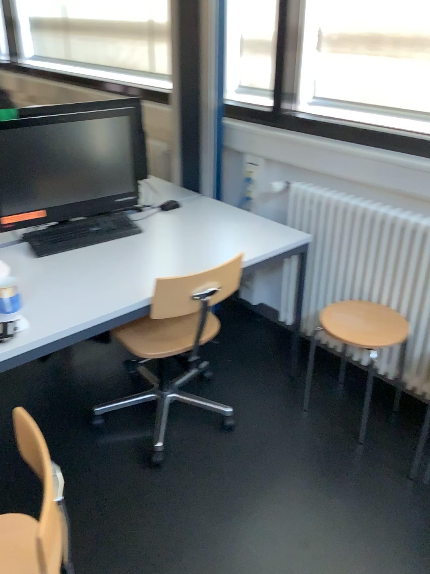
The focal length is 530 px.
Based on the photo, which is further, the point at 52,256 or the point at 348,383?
the point at 348,383

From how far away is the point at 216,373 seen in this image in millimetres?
2553

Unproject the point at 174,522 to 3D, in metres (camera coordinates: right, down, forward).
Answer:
(-0.14, 0.80, 1.80)

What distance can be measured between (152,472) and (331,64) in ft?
6.48

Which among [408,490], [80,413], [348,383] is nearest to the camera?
[408,490]

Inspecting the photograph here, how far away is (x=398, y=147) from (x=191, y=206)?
3.10 ft

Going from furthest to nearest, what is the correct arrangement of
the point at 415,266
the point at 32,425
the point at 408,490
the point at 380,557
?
the point at 415,266 > the point at 408,490 > the point at 380,557 > the point at 32,425

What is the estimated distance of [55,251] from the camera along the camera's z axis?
79.3 inches

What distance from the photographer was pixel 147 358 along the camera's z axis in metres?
2.07

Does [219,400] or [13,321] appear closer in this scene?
[13,321]

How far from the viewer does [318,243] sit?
242 centimetres

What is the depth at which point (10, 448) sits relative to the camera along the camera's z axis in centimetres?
211

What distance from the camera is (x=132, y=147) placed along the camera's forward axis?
2.18m

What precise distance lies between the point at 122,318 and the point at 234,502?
776mm

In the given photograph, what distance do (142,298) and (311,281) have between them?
1.05 meters

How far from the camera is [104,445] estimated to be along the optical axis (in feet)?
6.97

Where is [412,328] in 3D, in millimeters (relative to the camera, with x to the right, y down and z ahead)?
(815, 171, 2173)

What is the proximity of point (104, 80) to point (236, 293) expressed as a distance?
1.88m

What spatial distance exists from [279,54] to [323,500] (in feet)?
6.29

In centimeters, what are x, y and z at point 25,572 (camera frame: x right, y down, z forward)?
(-43, 65, 121)

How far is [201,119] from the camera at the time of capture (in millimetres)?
2466

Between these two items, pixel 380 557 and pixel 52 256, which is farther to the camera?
pixel 52 256

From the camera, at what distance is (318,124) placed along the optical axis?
7.88 ft
